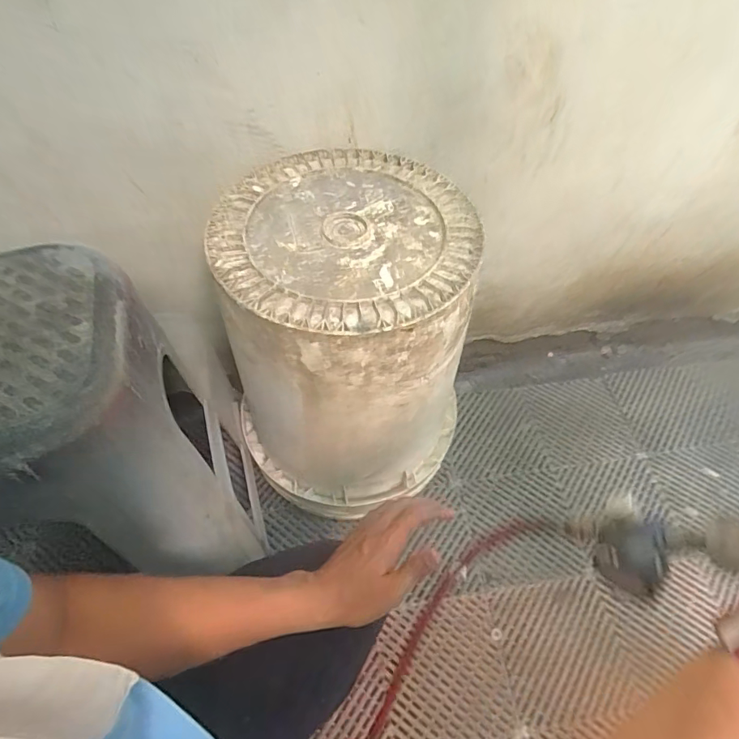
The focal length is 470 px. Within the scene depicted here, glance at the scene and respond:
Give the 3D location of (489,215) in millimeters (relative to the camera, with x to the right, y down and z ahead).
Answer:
(216, -277, 846)

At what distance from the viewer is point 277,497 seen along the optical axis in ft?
2.947

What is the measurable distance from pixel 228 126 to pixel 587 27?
46.4cm

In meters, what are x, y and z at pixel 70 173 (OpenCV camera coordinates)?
(-0.395, -0.260, 0.625)

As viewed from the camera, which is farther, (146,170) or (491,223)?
(491,223)

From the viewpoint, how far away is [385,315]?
0.492m

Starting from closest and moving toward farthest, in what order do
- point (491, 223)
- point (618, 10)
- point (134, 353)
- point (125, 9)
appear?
1. point (134, 353)
2. point (125, 9)
3. point (618, 10)
4. point (491, 223)

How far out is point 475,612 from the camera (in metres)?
0.822

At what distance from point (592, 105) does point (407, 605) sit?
2.718 ft

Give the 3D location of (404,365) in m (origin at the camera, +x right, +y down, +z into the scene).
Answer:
(0.040, -0.005, 0.531)

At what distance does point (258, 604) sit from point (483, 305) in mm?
794

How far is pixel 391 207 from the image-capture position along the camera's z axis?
593mm

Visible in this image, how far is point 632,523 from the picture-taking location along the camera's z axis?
12.72 inches

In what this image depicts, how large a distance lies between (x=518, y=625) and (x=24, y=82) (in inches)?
41.33

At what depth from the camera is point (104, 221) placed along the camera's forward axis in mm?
685

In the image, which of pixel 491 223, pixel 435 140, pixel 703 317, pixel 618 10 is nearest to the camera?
pixel 618 10

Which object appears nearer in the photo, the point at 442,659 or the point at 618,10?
the point at 618,10

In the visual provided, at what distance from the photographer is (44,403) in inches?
13.50

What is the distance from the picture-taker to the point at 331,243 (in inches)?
21.72

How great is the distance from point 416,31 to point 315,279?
34.5cm

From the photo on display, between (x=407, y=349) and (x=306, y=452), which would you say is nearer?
(x=407, y=349)

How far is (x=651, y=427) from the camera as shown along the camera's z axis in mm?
1019

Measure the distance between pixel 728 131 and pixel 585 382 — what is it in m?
0.539
